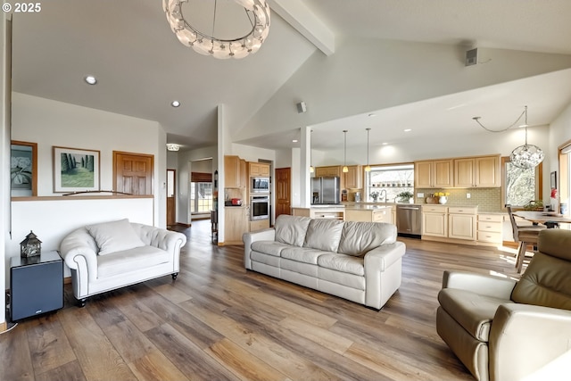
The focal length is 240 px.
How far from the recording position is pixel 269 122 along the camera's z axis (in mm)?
5766

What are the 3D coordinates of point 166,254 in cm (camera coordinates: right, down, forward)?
(-161, 87, 321)

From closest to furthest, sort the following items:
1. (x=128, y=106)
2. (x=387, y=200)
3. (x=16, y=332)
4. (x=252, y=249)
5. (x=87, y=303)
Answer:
(x=16, y=332) → (x=87, y=303) → (x=252, y=249) → (x=128, y=106) → (x=387, y=200)

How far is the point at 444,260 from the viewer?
4309 millimetres

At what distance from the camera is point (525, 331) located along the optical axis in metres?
1.35

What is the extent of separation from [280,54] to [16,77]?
14.8 ft

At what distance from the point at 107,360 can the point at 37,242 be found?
1761 millimetres

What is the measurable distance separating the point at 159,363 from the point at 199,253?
123 inches

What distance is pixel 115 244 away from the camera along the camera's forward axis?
3104mm

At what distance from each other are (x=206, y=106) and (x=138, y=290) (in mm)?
4199

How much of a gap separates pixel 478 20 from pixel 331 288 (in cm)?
347

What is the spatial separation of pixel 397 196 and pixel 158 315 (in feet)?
22.9

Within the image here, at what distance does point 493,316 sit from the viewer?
1.50 metres

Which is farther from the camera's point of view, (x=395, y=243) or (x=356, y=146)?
(x=356, y=146)

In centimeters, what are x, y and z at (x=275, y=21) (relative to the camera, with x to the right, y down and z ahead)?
(-17, -280, 393)

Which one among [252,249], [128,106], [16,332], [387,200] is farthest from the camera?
[387,200]

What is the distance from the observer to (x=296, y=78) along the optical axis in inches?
202

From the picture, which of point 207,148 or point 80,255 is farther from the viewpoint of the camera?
point 207,148

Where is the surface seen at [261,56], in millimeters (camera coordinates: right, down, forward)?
(-455, -2576, 4559)

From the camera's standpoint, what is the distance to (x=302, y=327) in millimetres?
2199

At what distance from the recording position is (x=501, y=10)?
238 cm

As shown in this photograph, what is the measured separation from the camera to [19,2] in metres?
3.10

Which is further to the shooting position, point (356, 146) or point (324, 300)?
point (356, 146)
